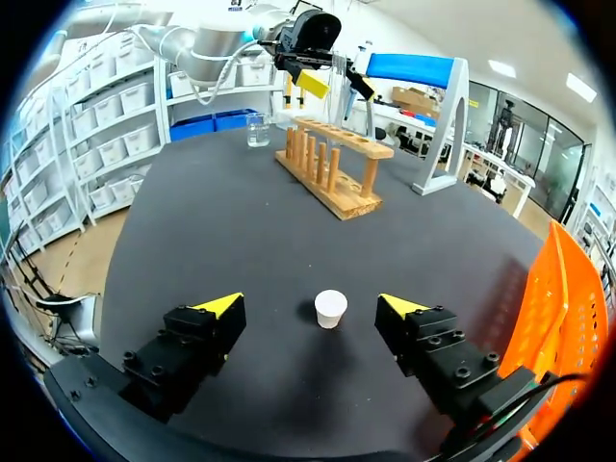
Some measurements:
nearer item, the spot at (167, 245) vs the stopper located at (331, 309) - The stopper located at (331, 309)
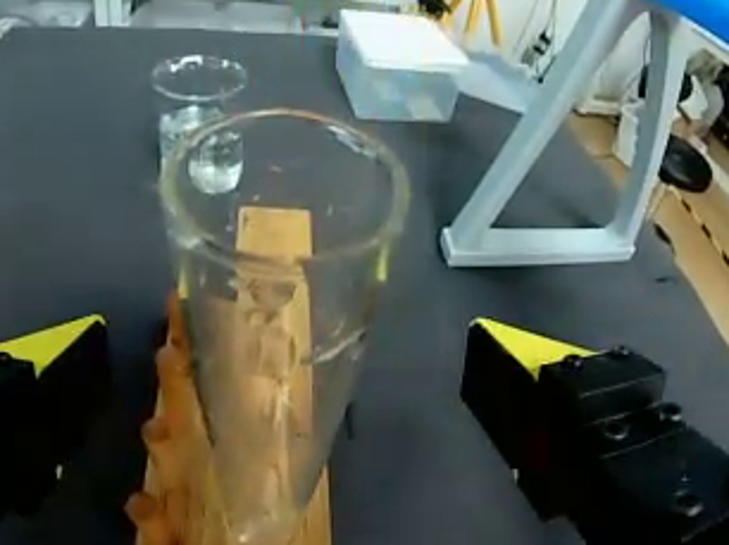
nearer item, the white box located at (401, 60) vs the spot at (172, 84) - The spot at (172, 84)
